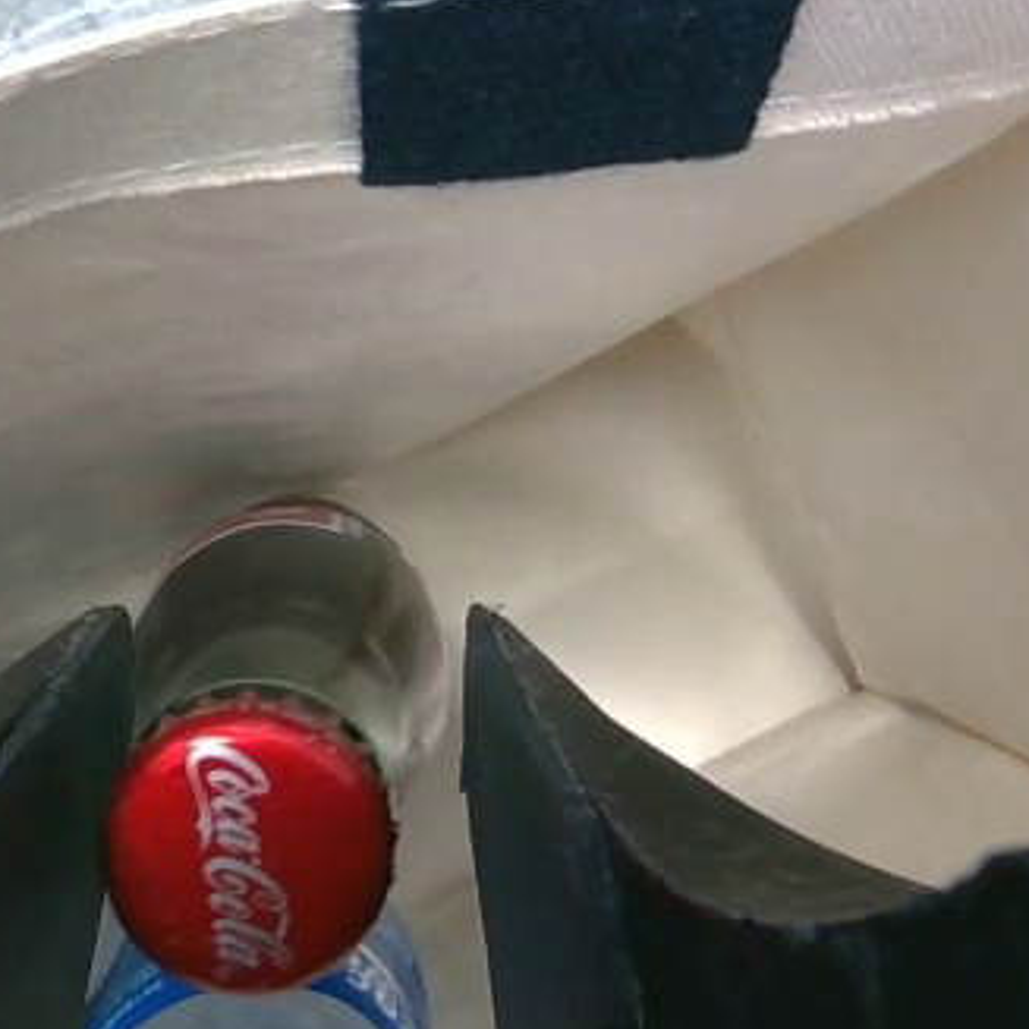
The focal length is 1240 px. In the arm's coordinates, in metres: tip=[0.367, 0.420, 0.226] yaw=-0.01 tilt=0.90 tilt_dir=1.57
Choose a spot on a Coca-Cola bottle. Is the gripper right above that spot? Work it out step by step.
Coca-Cola bottle: at (231, 882)
Where the gripper would land: (291, 637)
Gap right in the picture ≈ -0.004 m
Gap up in the picture ≈ -0.018 m
Picture right, in the arm's axes = (cos(yaw), sin(yaw)) = (cos(-0.01), sin(-0.01)) = (1.000, -0.010)
Picture up, in the arm's axes = (-sin(yaw), cos(yaw)) = (0.010, 1.000)
Move = gap right × picture right + gap up × picture up = -0.004 × (1.000, -0.010) + (-0.018) × (0.010, 1.000) = (-0.004, -0.018) m
Goal = tip + move = (0.367, 0.420) + (-0.004, -0.018) = (0.363, 0.402) m
Length of the move = √((-0.004)² + (-0.018)²) = 0.018 m
Lined up (within 0.02 m)? 0.018 < 0.02, so yes
